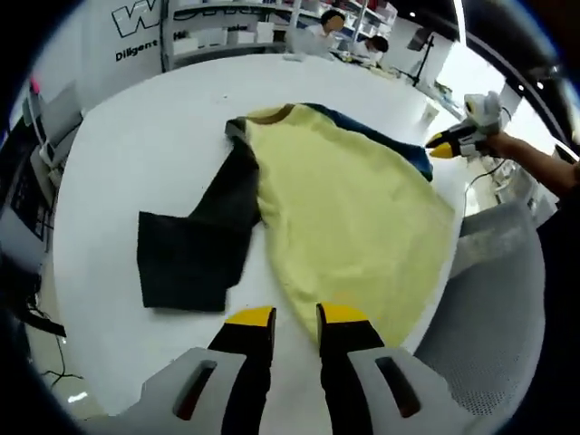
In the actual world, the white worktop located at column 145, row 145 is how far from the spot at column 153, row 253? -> 24.6 centimetres
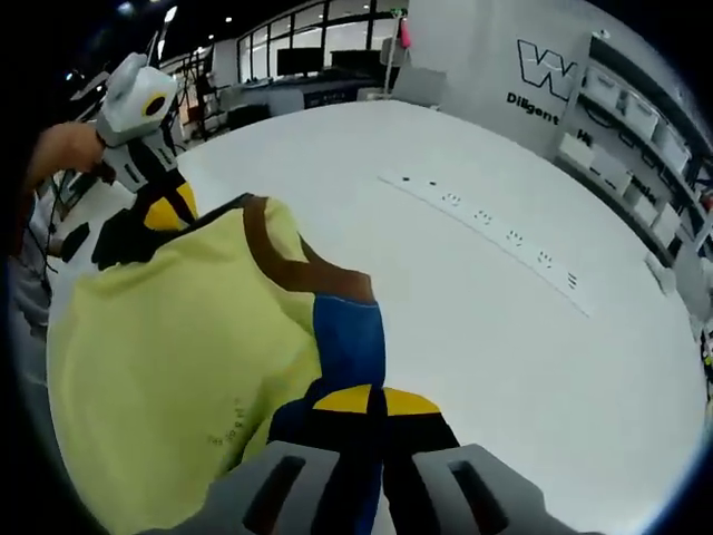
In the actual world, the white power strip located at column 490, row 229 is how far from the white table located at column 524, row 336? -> 12.4 centimetres
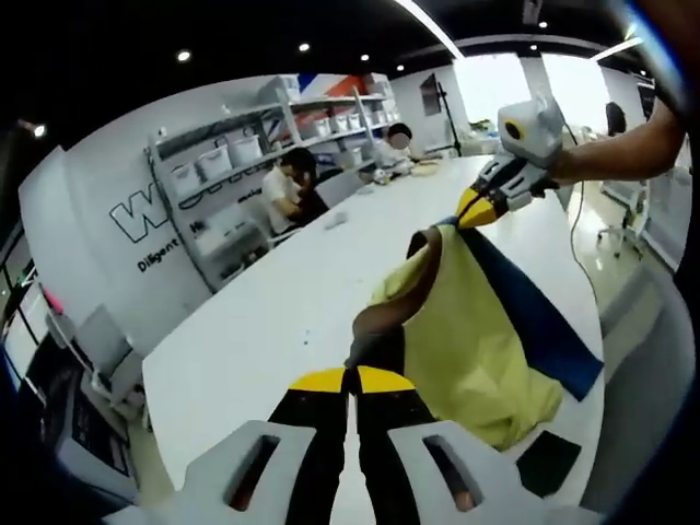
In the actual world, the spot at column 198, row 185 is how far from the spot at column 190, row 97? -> 142.1 centimetres
